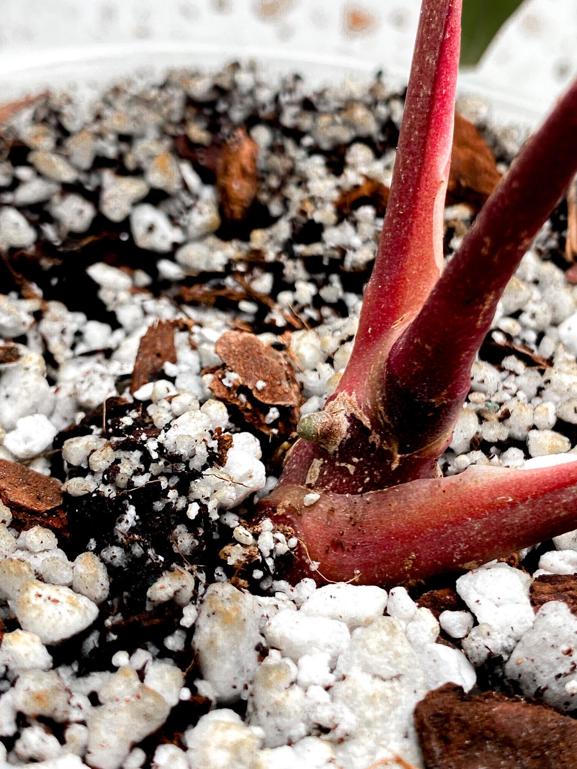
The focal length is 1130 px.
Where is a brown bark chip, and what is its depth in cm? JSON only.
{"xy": [256, 380], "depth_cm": 13.7}
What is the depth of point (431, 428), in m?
0.118
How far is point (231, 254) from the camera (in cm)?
16.3
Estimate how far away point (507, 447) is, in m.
0.140
